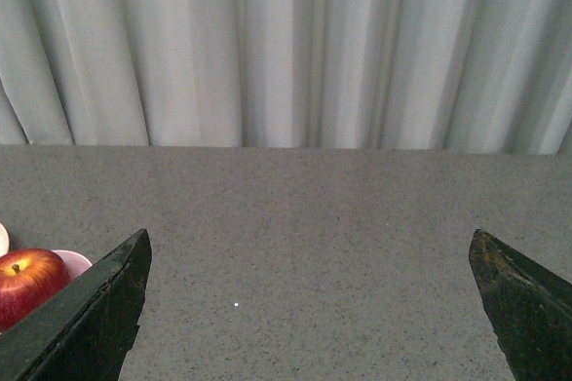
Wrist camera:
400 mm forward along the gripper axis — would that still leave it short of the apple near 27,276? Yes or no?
No

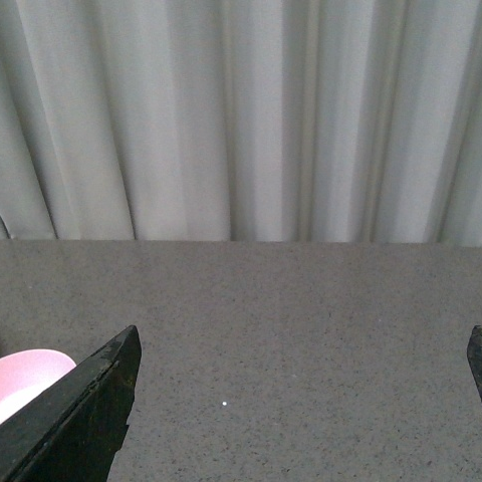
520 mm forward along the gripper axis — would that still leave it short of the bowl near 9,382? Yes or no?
No

